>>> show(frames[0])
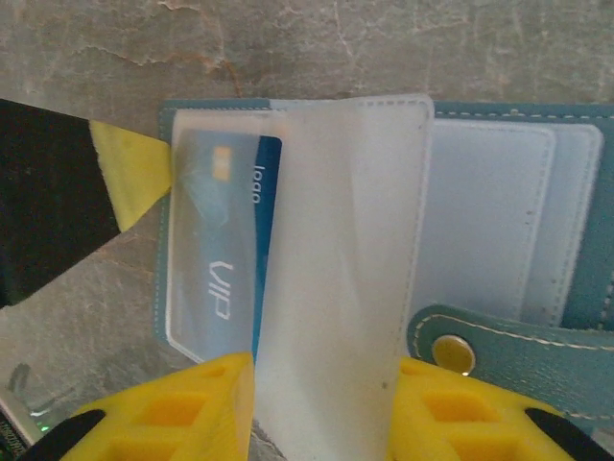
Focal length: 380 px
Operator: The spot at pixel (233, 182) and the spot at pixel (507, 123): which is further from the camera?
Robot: The spot at pixel (233, 182)
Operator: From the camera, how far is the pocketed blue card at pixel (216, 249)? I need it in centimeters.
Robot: 13.3 cm
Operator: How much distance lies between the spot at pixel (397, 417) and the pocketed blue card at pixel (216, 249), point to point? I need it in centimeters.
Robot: 8.7 cm
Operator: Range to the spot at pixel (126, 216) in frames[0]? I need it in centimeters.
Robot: 12.3 cm
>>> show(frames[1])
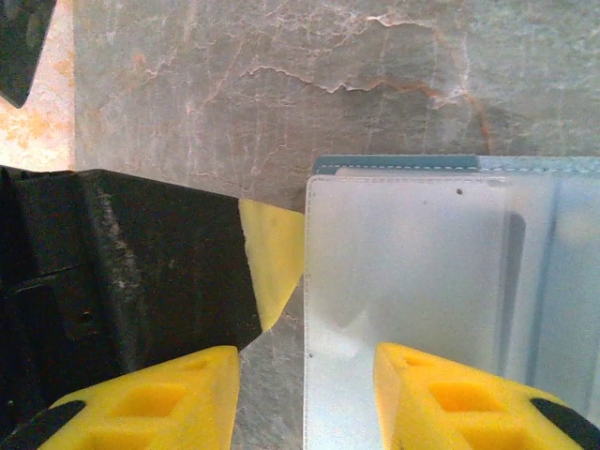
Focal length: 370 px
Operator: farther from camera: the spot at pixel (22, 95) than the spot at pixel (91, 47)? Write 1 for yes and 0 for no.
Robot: 0
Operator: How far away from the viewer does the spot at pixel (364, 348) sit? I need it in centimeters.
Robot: 10.8 cm
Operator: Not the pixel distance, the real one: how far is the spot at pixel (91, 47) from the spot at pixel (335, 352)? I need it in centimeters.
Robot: 34.6 cm
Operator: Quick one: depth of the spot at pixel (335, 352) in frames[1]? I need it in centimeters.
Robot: 11.2 cm
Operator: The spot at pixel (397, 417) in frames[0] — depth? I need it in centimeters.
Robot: 6.6 cm
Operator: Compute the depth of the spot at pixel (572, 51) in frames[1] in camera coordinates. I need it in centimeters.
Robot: 8.0 cm
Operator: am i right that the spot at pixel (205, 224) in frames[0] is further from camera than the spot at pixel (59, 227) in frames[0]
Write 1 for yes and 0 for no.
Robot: 1
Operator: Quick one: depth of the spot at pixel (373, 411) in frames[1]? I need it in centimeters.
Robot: 10.9 cm
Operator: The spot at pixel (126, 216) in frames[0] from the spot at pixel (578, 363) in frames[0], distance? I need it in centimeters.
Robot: 12.8 cm
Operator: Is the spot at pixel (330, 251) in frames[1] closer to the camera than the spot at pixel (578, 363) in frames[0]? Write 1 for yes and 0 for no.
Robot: 0
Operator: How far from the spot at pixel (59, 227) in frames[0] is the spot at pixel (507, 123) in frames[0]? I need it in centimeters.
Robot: 12.3 cm
